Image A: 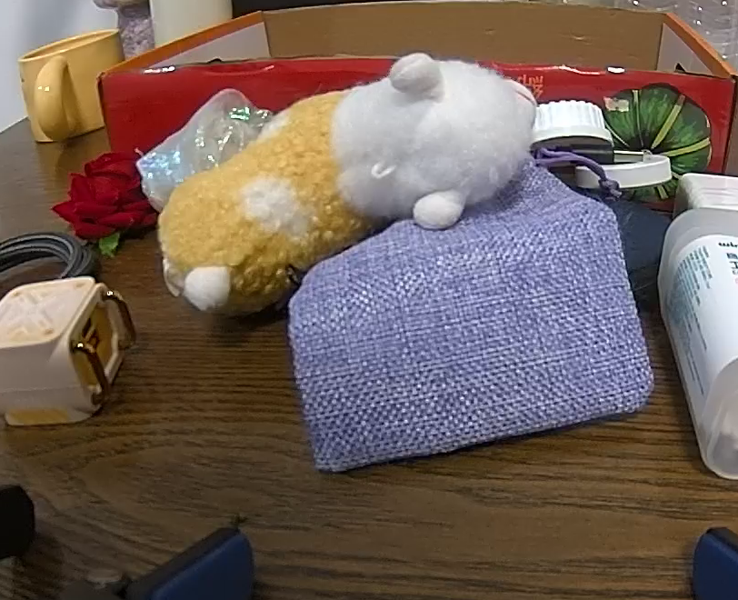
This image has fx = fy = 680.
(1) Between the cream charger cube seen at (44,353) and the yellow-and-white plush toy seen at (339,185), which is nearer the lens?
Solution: The cream charger cube is nearer.
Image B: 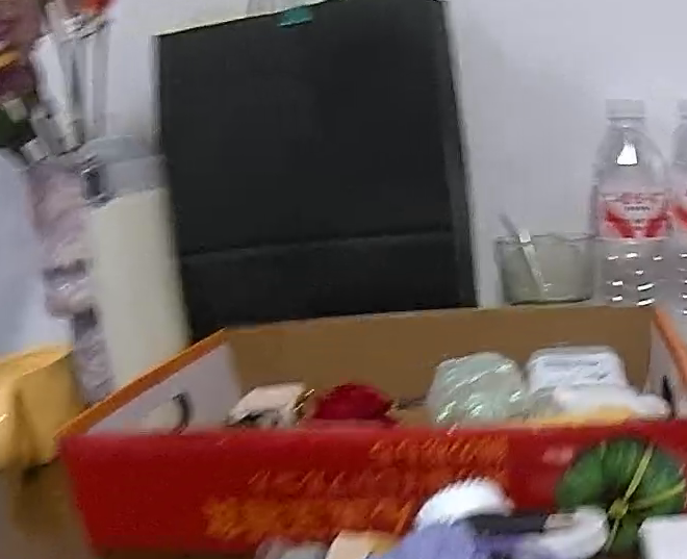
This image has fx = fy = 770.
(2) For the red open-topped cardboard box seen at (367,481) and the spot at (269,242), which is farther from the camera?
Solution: The spot at (269,242) lies farther out.
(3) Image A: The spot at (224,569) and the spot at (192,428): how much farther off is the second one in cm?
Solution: About 8.5 cm further away.
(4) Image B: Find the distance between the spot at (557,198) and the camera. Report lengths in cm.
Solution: I'd say 68.3 cm.
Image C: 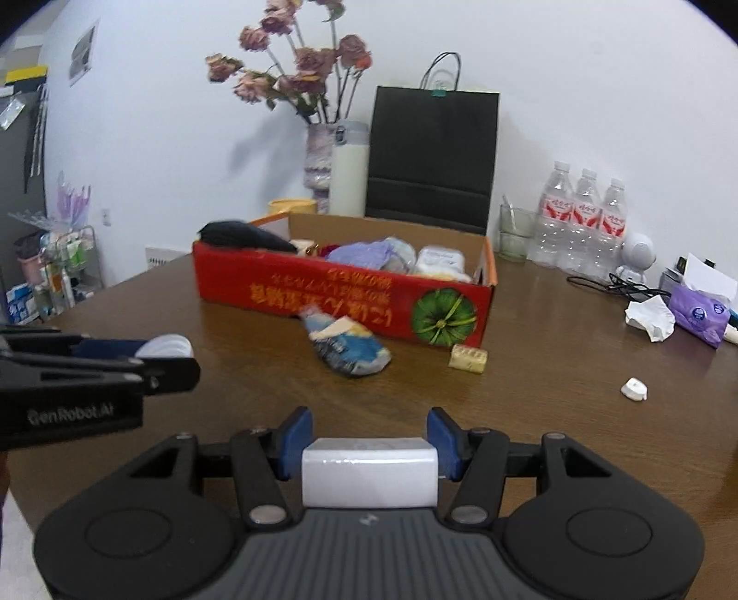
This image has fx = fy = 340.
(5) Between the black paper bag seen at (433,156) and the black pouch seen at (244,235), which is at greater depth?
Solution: The black paper bag is the more distant one.
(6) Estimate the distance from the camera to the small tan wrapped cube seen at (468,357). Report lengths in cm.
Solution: Around 28.7 cm.
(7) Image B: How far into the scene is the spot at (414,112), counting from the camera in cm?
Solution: About 58.8 cm from the camera.
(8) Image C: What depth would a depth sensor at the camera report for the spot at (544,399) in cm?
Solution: Roughly 26.3 cm.
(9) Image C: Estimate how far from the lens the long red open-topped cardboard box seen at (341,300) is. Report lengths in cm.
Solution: It's roughly 31.6 cm from the lens.
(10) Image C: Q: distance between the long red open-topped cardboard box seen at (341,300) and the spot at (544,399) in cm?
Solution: It's about 20.2 cm.
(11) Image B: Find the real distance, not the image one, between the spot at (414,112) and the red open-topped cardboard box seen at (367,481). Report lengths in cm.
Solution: My estimate is 33.2 cm.
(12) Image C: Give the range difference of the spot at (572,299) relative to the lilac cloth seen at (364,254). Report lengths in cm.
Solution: About 9.3 cm.
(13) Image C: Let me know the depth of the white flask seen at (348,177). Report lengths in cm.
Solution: It's roughly 53.1 cm from the lens.
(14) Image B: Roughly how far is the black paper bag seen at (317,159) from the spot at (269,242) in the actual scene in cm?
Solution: 8.0 cm or so.
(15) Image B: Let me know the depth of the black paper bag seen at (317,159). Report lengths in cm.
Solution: The camera is 62.3 cm from the black paper bag seen at (317,159).
